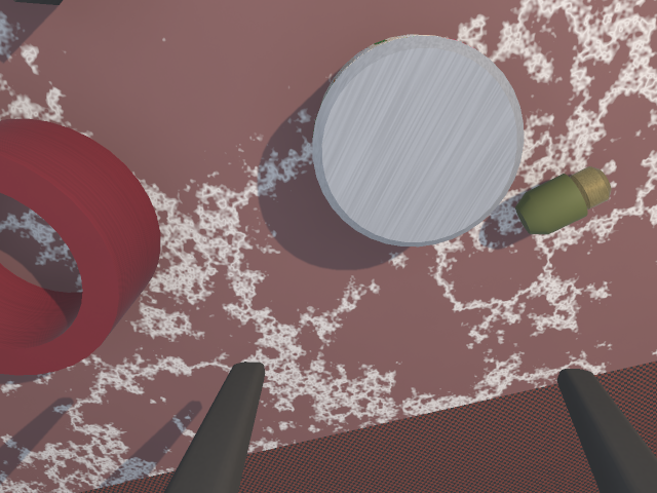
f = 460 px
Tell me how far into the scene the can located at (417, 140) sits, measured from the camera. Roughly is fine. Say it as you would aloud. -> One hundred seventy-nine millimetres.
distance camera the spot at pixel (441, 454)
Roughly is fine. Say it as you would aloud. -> One thousand five hundred eighty-nine millimetres.
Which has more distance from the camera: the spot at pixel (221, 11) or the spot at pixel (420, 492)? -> The spot at pixel (420, 492).
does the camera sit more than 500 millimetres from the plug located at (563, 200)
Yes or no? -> No.
